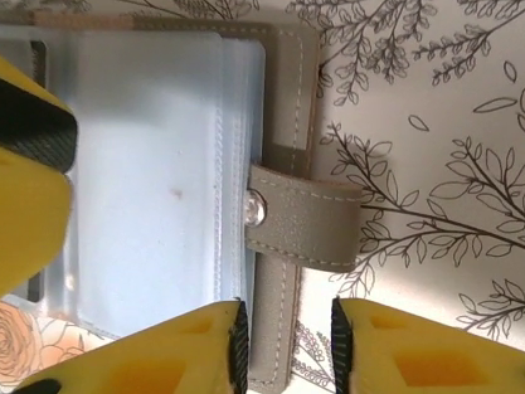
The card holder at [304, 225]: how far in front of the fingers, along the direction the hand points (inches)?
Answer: About 1.1 inches.
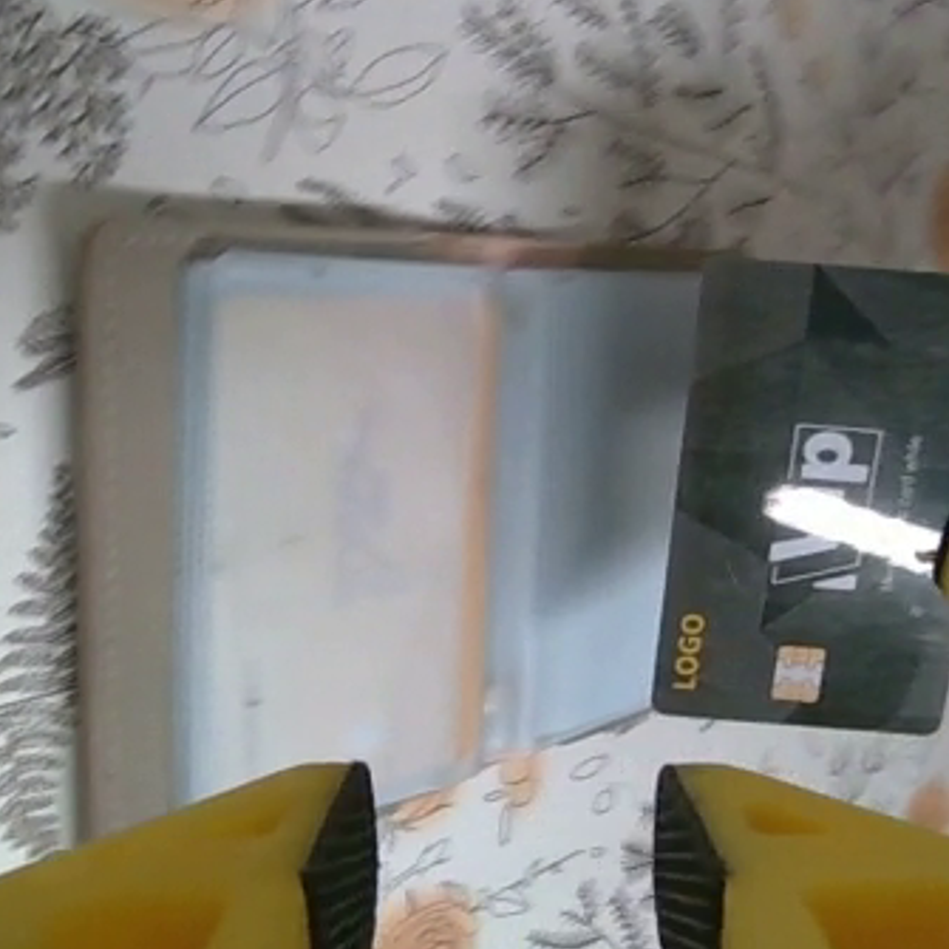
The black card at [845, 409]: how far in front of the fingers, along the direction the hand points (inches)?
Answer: About 3.9 inches.
